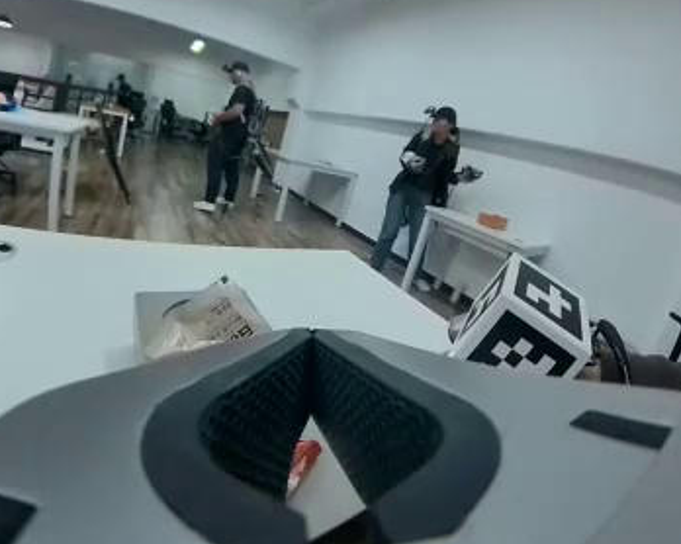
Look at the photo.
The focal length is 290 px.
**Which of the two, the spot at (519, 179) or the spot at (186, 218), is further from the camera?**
the spot at (186, 218)

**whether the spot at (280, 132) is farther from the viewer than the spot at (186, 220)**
yes

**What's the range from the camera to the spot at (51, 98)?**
That's 2.53 m.

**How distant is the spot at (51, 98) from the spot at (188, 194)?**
The distance is about 2.77 m.

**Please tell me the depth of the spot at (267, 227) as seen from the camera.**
Maybe 2.91 m.

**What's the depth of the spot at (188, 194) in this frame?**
Looks like 3.01 m.

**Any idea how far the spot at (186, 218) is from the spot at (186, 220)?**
Somewhere around 0.06 m.

